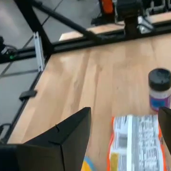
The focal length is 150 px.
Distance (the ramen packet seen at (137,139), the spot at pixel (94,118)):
135 millimetres
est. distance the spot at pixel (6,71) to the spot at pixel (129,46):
2424 millimetres
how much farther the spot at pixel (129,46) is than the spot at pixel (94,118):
174 millimetres
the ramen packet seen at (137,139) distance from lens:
277 millimetres
